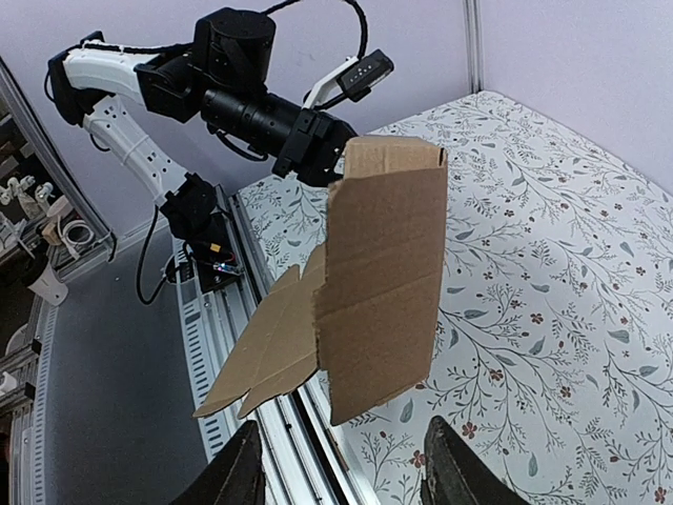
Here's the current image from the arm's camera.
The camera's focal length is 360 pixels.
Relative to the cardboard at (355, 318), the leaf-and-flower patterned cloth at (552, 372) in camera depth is farther.
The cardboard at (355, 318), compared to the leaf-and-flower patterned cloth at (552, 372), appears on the left side in the image.
